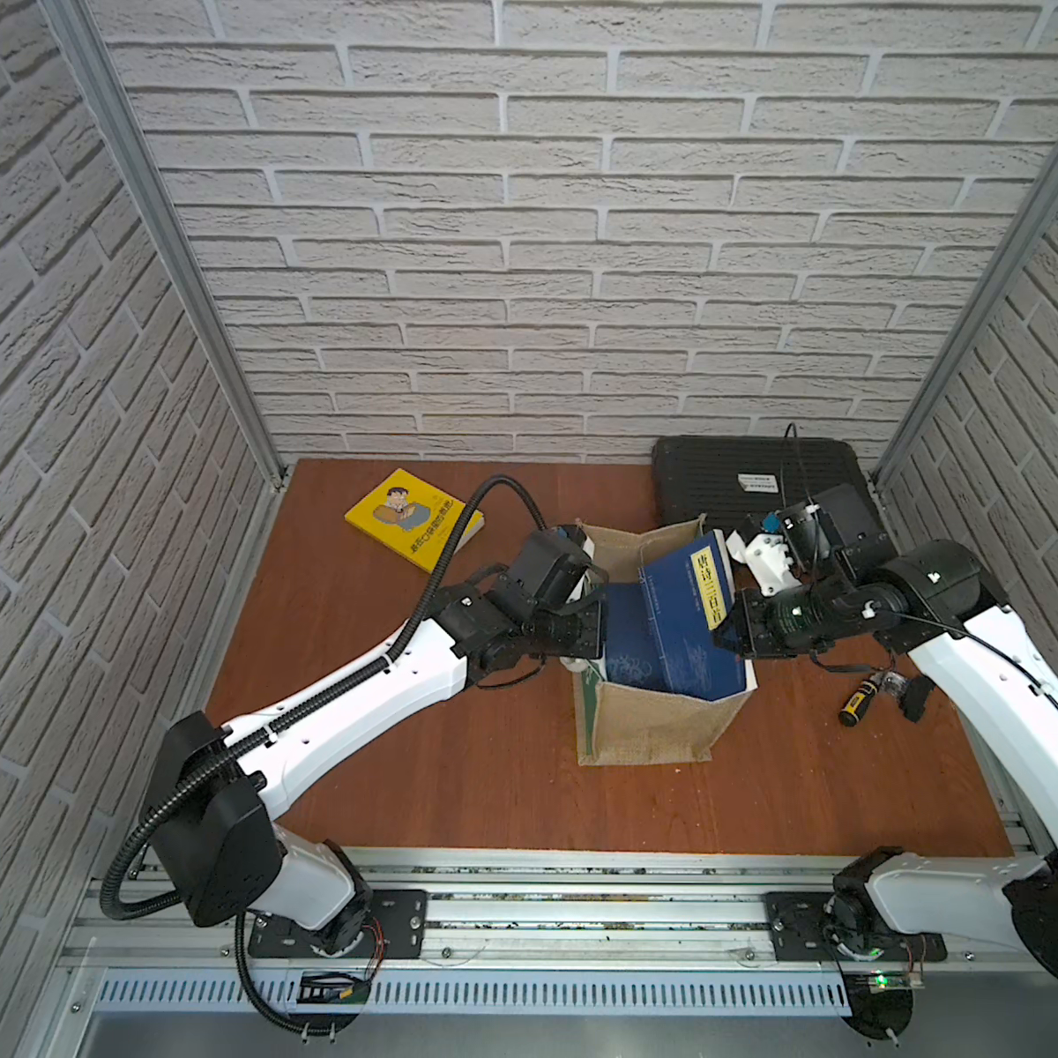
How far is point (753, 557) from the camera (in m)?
0.659
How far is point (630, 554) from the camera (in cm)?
86.9
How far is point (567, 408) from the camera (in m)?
1.166
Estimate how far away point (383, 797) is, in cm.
85.6
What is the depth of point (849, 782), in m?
0.870
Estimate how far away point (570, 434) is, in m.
1.202
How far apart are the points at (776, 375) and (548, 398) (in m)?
0.399
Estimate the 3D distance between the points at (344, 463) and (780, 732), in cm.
91.0
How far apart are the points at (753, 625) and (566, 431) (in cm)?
67.5
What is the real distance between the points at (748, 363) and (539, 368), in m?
0.359
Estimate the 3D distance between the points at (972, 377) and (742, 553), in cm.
65.9
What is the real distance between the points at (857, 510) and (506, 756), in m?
0.578
